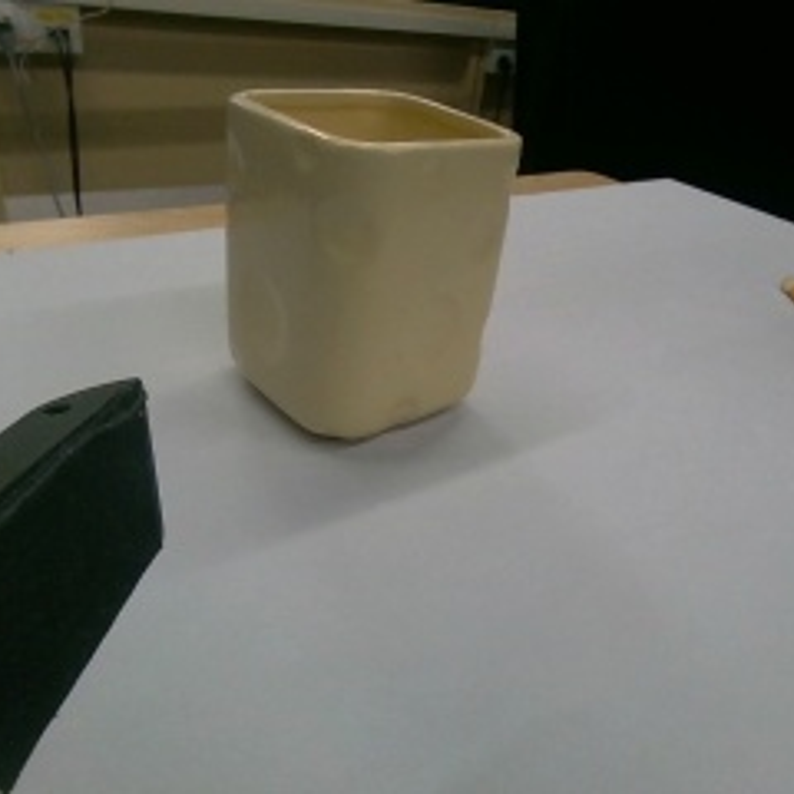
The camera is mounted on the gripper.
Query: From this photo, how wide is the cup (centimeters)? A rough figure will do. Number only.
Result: 10
